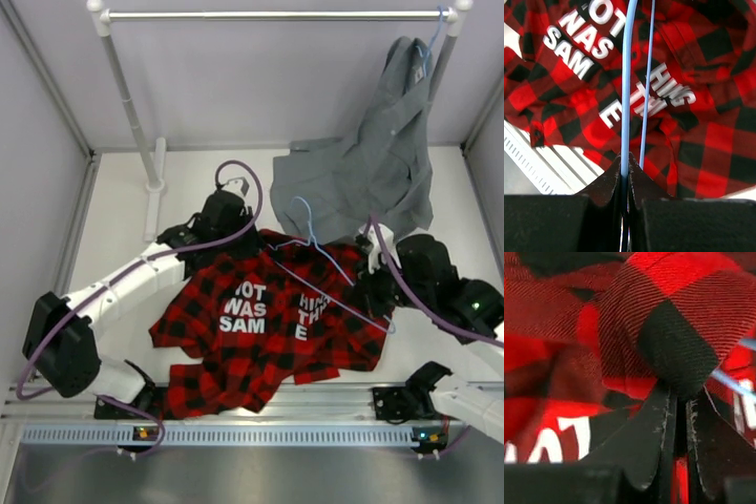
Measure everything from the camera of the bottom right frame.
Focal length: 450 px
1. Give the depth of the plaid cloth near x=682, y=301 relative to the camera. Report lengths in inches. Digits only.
5.0
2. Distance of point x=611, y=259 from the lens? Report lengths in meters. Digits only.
0.220
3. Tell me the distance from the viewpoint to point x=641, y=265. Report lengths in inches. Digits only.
5.4
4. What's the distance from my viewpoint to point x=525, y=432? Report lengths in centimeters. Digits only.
25.5
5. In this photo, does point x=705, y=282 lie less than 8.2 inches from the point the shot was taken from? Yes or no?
yes
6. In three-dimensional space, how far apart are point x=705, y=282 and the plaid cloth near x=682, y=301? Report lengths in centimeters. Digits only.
1.1
